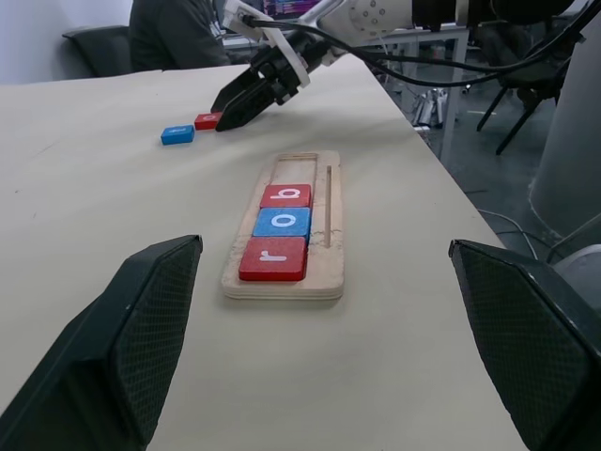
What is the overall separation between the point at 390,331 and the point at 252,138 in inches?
9.94

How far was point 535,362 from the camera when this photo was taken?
6.7cm

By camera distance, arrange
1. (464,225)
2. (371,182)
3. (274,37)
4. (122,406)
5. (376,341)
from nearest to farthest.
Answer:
(122,406)
(376,341)
(464,225)
(371,182)
(274,37)

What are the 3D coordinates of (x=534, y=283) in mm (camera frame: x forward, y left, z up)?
(69, -44, -10)

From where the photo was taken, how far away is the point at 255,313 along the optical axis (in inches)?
6.75

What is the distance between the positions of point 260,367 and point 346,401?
3.6 cm

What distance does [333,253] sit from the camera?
191mm

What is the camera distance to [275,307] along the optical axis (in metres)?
0.174

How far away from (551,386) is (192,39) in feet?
3.375

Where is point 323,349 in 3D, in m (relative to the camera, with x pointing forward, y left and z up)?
(0.152, -0.010, -0.050)

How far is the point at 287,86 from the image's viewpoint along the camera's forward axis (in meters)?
0.366

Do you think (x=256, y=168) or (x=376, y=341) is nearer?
(x=376, y=341)

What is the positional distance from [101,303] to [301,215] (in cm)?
15.6

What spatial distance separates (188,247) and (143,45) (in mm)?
1039

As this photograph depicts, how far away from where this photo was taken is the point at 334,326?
0.162 meters

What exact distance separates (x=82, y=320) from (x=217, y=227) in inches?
6.82

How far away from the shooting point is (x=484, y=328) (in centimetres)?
8.5

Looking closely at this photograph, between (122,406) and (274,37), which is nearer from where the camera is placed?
(122,406)

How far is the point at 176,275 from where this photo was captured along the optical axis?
3.24 inches

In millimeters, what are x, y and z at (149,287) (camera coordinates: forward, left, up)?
(68, 28, -11)

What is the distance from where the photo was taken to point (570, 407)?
59mm

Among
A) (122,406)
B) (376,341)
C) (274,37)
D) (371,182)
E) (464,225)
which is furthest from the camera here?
(274,37)
